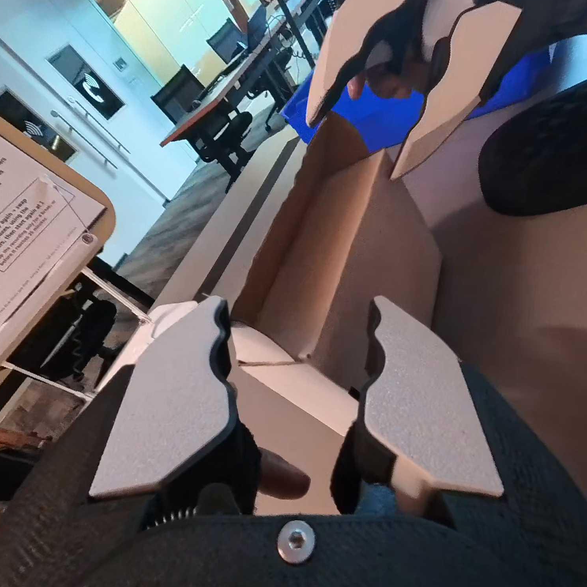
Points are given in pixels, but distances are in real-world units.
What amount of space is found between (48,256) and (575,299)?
511 millimetres

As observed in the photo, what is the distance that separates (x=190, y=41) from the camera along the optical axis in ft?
16.468

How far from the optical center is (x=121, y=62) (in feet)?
15.947

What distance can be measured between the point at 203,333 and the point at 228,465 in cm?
4.4

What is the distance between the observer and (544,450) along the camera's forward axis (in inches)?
2.47

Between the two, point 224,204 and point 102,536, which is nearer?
point 102,536

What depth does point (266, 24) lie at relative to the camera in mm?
2592

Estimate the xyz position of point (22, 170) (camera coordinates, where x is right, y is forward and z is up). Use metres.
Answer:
(-0.327, 0.408, 0.146)

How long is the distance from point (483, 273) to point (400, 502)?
21.5 cm

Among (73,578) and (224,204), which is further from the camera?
(224,204)

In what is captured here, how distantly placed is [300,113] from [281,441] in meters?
0.413

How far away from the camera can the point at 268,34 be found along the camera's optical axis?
8.433 feet

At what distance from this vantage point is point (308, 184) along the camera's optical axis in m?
0.210

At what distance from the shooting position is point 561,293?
192 mm

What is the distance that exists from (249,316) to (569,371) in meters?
0.172

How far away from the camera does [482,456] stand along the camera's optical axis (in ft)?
0.204

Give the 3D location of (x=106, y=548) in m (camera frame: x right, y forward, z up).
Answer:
(-0.031, 0.049, -0.042)

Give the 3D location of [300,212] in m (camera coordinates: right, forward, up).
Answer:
(0.004, 0.203, 0.049)

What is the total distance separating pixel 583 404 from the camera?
151 mm

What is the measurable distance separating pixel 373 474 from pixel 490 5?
22.5 centimetres
